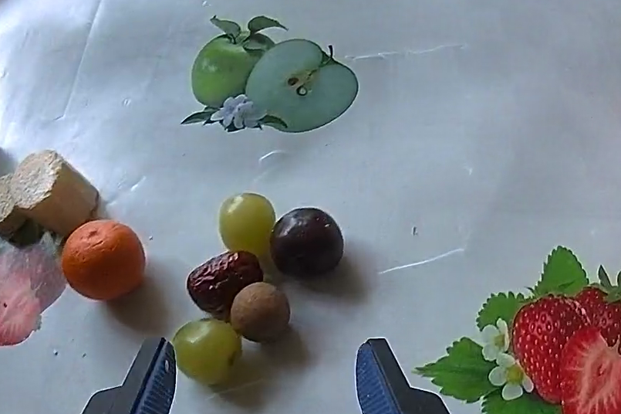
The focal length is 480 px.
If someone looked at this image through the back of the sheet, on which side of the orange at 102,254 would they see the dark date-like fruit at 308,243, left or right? left
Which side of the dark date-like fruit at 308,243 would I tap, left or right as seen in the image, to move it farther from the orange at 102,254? left
